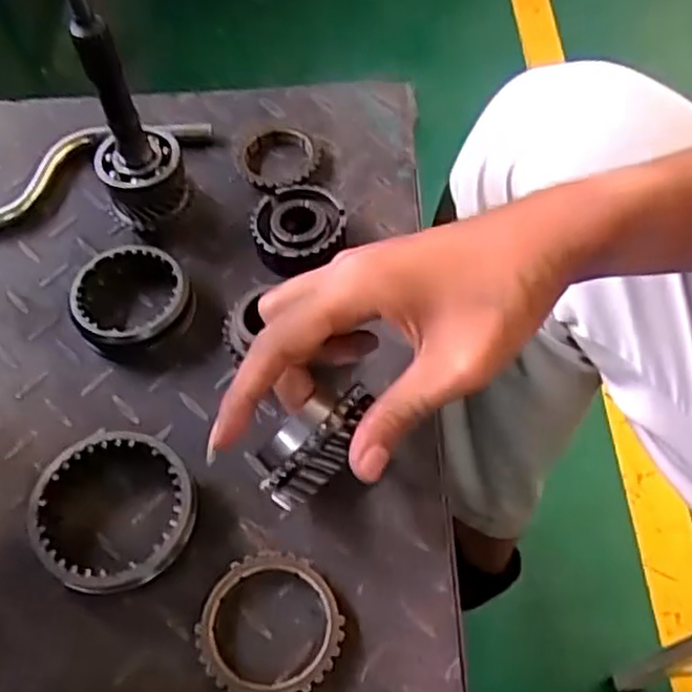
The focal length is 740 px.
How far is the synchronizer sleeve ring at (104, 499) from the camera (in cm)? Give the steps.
Edge pixels: (27, 511), (197, 511)
Actual span ≈ 8.5 cm
Span in the image = 197 − 27 = 170 px
Depth = focal length × actual span ÷ span in the image = 740 × 8.5 ÷ 170 = 37.0 cm
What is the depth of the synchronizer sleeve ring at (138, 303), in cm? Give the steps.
Edge pixels: (68, 297), (193, 297)
Actual span ≈ 7.4 cm
Span in the image = 193 − 68 = 125 px
Depth = focal length × actual span ÷ span in the image = 740 × 7.4 ÷ 125 = 43.8 cm
